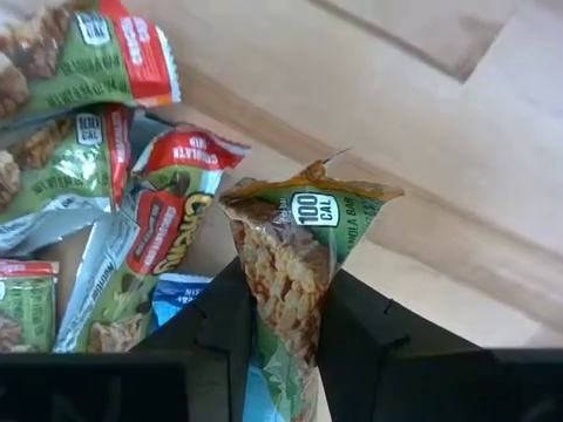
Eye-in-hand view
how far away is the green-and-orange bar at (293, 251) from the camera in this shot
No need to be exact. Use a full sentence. From where the picture was taken, the green-and-orange bar at (293, 251) is about 8 centimeters away.
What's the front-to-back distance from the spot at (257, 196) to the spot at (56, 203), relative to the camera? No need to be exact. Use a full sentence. Relative to the camera, the spot at (56, 203) is deeper than the spot at (257, 196) by 3 centimeters.
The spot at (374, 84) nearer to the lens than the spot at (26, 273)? Yes.
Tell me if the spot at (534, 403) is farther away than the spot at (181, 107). No.
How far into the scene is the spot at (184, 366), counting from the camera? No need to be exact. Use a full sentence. Along the camera's viewing axis, the spot at (184, 366) is 3 centimeters out.
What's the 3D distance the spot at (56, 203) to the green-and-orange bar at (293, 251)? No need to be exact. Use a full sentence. The straight-line distance between the spot at (56, 203) and the green-and-orange bar at (293, 251) is 8 centimeters.
